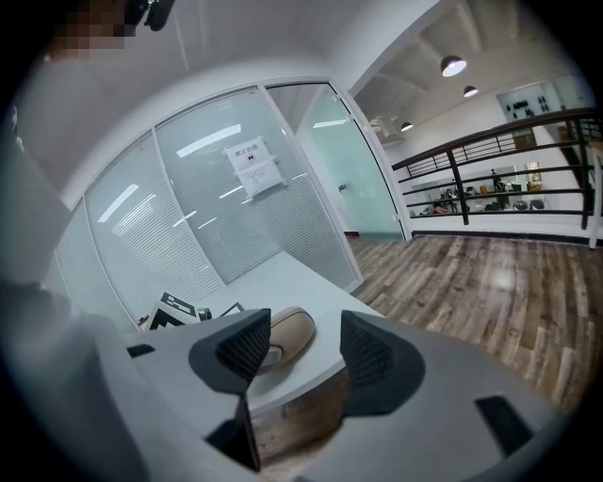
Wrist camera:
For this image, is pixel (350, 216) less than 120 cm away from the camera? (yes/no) No
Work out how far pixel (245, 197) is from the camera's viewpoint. Around 105.1 cm.
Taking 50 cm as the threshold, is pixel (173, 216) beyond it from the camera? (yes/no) Yes
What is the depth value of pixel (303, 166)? Roughly 119.7 cm.
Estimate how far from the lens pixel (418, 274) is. I'd say 109.5 cm.
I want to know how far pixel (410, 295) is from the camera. 97.1 cm.
